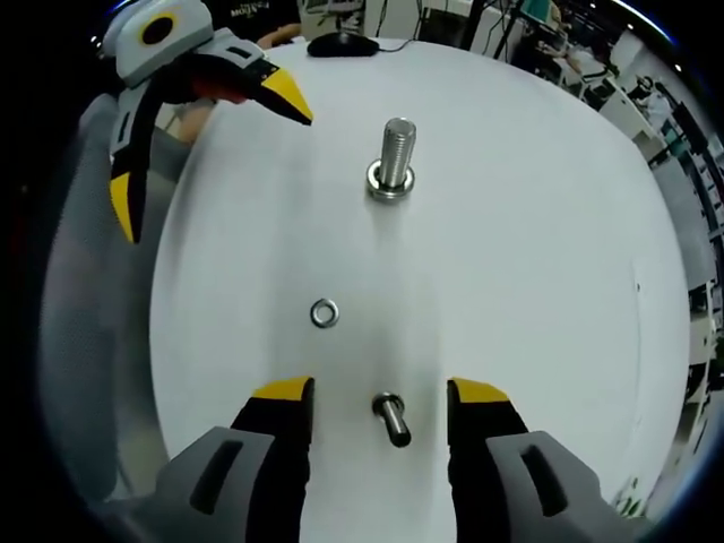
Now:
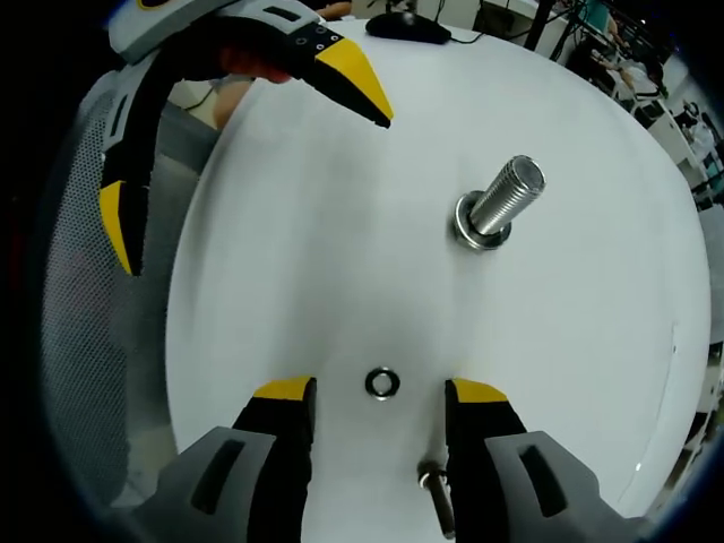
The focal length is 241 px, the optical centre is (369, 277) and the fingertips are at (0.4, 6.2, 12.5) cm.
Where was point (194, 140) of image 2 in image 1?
[169, 154]
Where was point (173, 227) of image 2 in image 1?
[153, 234]
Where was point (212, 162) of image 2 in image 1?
[187, 170]
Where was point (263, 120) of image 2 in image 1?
[226, 132]
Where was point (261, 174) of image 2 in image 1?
[227, 173]
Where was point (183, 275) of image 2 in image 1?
[164, 274]
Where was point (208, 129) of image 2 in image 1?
[181, 144]
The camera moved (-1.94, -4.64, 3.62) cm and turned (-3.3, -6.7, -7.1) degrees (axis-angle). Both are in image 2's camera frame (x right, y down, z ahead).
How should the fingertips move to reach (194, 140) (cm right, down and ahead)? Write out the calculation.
In image 1: (169, 154)
Lens distortion: too large to triangulate
Estimated depth ≈ 15.2 cm
Right of the camera ≈ -16.5 cm
Down from the camera ≈ -12.8 cm
Offset = (right, down, depth) − fingertips = (-16.5, -12.8, 15.2) − (0.4, 6.2, 12.5) = (-16.9, -19.0, 2.7) cm
Would the fingertips close on that exact spot? no
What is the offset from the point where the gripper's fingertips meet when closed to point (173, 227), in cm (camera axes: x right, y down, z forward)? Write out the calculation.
In image 1: (153, 234)
Lens distortion: too large to triangulate
Estimated depth ≈ 15.1 cm
Right of the camera ≈ -16.7 cm
Down from the camera ≈ -4.2 cm
Offset = (right, down, depth) − fingertips = (-16.7, -4.2, 15.1) − (0.4, 6.2, 12.5) = (-17.1, -10.4, 2.6) cm
Would the fingertips close on that exact spot? no
